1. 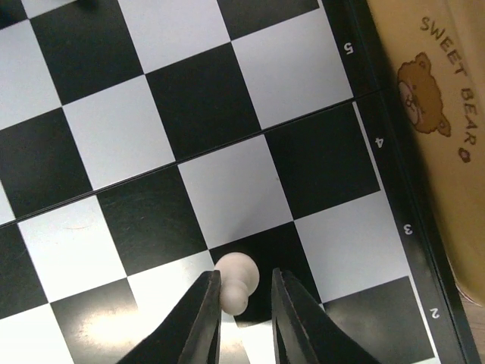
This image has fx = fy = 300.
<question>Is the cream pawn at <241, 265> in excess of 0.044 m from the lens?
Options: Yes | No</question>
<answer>Yes</answer>
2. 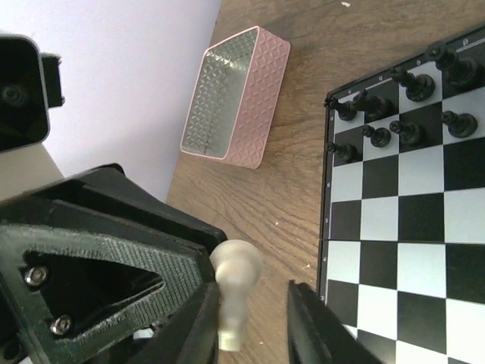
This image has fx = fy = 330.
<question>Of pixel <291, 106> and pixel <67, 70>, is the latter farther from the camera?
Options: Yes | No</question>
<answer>Yes</answer>
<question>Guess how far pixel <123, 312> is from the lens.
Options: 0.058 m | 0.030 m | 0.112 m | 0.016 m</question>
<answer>0.112 m</answer>
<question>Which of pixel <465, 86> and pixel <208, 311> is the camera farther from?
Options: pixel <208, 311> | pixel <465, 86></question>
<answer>pixel <465, 86></answer>
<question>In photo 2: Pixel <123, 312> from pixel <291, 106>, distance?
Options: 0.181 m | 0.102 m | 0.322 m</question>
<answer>0.322 m</answer>
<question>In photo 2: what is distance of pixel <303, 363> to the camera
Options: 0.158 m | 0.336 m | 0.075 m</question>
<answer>0.075 m</answer>
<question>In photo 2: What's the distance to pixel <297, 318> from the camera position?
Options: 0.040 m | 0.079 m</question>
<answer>0.079 m</answer>
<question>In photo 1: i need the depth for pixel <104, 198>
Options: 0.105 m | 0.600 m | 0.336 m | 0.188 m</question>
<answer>0.105 m</answer>
